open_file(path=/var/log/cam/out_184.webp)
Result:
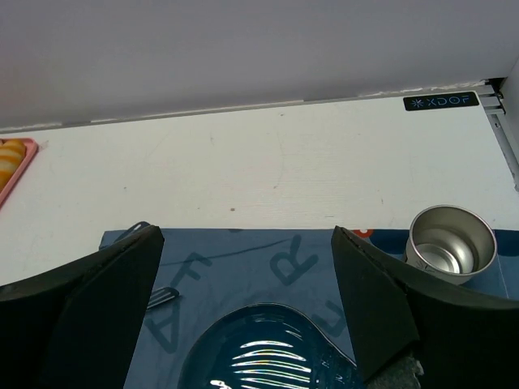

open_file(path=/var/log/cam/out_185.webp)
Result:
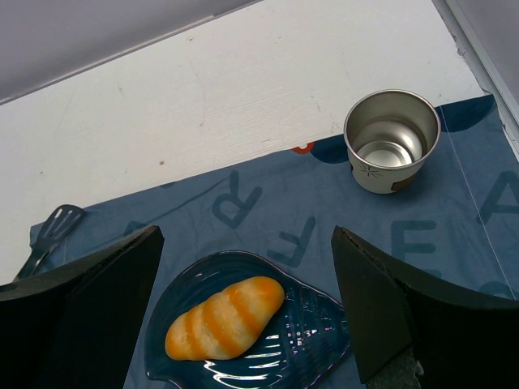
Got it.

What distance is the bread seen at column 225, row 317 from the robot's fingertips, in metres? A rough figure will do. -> About 0.17m
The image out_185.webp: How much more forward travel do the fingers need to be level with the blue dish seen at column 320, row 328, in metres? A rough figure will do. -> About 0.01m
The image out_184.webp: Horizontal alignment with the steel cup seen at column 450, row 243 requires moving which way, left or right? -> Right
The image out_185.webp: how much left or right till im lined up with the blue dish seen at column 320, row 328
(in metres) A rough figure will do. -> 0.06m right
